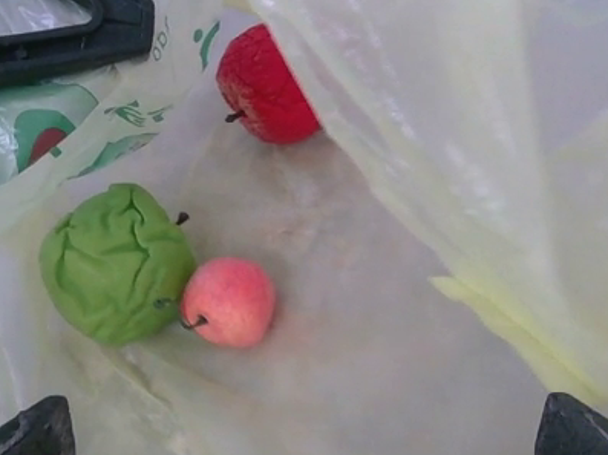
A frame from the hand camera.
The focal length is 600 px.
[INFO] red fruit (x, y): (265, 86)
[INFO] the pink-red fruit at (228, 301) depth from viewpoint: 0.262 meters
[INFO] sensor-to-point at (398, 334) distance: 0.262 meters
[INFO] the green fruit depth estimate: 0.257 meters
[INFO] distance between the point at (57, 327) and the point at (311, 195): 0.158 meters
